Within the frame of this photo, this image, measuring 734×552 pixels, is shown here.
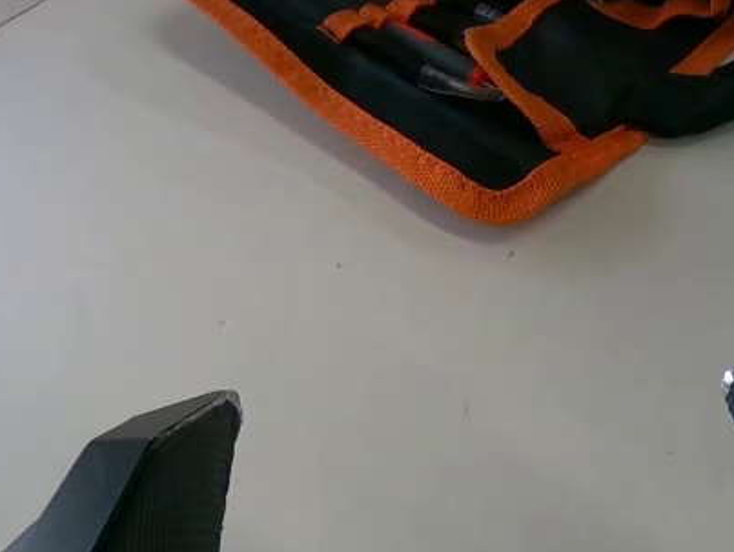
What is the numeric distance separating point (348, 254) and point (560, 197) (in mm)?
58

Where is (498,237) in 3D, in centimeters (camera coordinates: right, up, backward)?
(3.4, 1.0, -18.6)

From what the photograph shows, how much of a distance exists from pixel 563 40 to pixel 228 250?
0.402 feet

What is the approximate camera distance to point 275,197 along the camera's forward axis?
0.200m

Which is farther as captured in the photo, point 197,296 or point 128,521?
point 197,296

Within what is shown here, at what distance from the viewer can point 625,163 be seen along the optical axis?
0.199m

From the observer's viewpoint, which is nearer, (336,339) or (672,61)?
(336,339)

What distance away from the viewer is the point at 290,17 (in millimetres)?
239

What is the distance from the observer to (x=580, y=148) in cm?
19.9

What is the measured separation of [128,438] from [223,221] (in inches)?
4.98

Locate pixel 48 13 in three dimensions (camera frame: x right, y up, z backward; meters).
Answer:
(-0.112, 0.092, -0.267)

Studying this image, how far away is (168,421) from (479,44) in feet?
0.570

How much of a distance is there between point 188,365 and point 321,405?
34 millimetres

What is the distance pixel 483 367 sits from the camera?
0.162m

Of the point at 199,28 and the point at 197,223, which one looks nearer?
the point at 197,223

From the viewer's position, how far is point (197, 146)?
215 mm

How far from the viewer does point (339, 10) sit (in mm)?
244

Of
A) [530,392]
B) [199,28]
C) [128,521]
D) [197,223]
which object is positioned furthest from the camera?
[199,28]

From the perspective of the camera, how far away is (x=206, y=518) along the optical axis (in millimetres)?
85

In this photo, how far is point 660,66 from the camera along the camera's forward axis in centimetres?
21.7

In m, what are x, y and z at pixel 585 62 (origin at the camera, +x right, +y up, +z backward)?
(0.066, 0.064, -0.219)

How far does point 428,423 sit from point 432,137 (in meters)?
0.085

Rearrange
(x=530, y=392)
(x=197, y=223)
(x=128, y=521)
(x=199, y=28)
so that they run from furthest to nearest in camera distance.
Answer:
(x=199, y=28) > (x=197, y=223) > (x=530, y=392) > (x=128, y=521)
